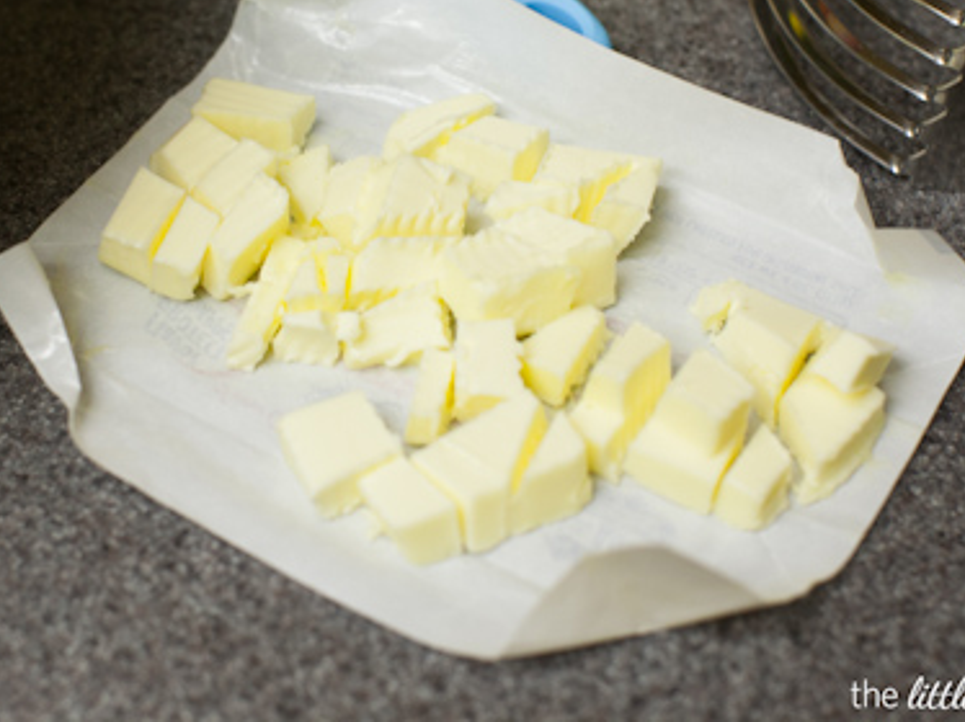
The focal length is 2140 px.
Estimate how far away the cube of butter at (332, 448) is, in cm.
37.4
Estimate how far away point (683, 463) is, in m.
0.374
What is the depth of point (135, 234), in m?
0.407
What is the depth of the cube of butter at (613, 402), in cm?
37.8
